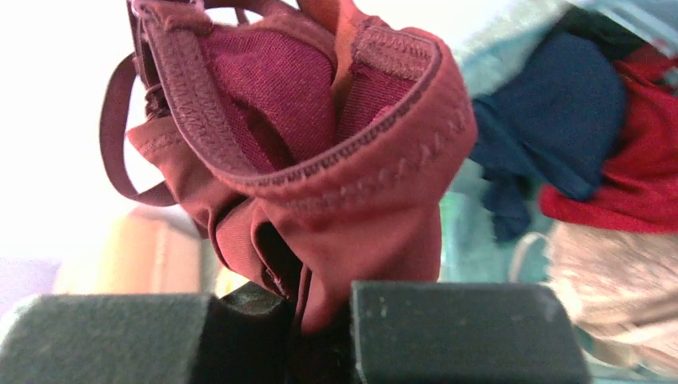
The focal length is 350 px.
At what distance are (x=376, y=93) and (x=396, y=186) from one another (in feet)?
0.097

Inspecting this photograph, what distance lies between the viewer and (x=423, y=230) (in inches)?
2.84

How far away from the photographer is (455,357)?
0.029m

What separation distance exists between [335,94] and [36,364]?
7.7 cm

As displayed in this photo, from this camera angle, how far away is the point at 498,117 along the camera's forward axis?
380 mm

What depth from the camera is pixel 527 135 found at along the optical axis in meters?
0.364

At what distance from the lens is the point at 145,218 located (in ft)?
2.356

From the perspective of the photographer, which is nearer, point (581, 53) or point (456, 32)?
point (581, 53)

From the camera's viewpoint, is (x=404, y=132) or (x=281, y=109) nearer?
(x=404, y=132)

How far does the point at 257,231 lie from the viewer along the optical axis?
0.079 metres

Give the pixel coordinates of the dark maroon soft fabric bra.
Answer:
(320, 160)

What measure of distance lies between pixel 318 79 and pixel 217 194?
4.0 centimetres

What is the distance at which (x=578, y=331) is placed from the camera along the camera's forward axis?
27.5 centimetres

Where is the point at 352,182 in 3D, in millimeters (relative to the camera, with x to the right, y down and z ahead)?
(1, -2, 63)

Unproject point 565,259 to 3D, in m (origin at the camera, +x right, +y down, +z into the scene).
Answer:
(0.203, 0.064, 0.317)

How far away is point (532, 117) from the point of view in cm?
36.2

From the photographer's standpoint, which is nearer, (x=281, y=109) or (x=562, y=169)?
(x=281, y=109)

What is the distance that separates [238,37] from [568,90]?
0.368 meters
